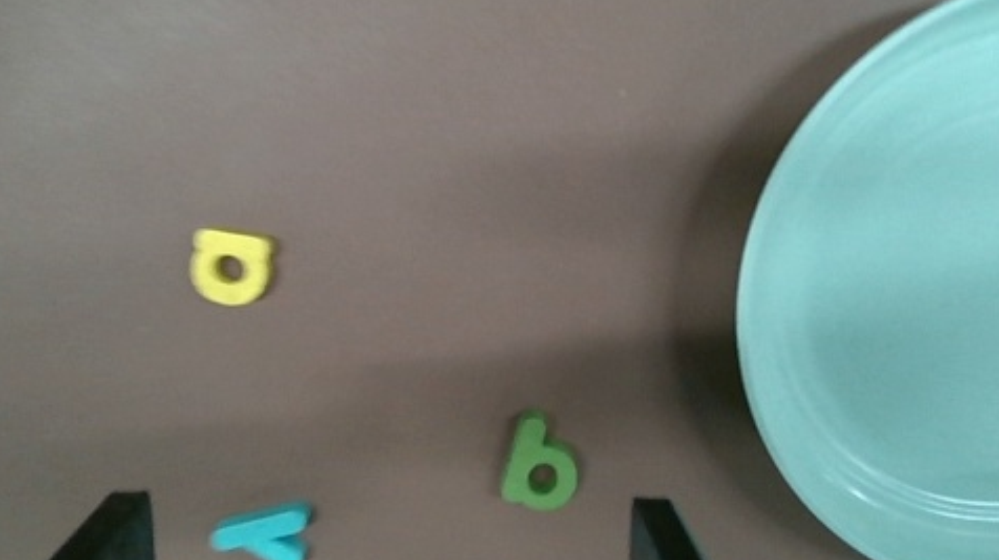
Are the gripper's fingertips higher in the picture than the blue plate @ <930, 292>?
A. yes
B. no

B

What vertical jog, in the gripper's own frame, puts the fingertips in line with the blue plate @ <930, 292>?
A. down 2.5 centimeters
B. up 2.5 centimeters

B

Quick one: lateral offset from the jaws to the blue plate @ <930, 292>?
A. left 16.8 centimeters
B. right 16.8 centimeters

B

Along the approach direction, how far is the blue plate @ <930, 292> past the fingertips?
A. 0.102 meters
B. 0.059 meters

A

